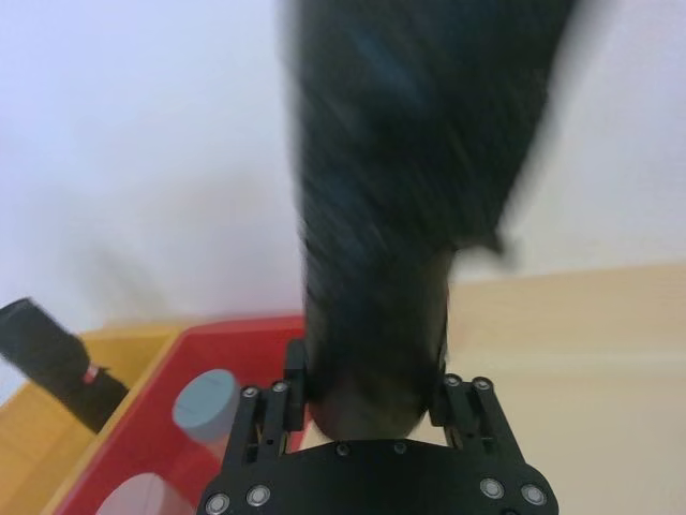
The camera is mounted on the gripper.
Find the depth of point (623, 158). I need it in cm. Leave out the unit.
23.3

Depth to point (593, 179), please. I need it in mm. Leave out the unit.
247

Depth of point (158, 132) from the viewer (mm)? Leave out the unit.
342

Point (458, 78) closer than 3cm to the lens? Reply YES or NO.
NO.

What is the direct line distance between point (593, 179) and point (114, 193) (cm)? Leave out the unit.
40.0

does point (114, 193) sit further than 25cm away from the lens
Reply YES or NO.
YES.

